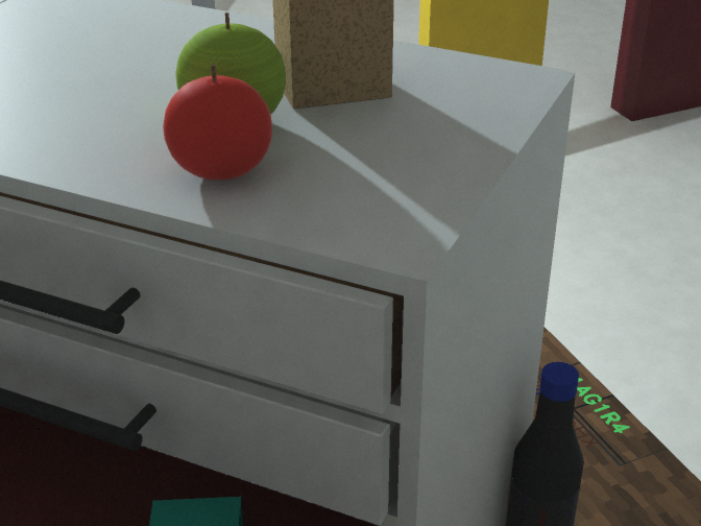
Is it the bottle at 548,456 or point 358,357 that's closer to the camera? point 358,357
Is the distance from the camera to point 499,488 smaller than the distance from the camera to point 586,437? Yes.
Is it point 88,206 or point 524,455 that's farther from the camera? point 524,455
Which has the lower depth value, point 691,366 or point 478,524? point 478,524
how far is the bottle at 548,456 from point 88,206 in real life
Measure in inches. 17
Please compute the straight-line distance between point 586,437 and point 358,357. Measure in inches. 24
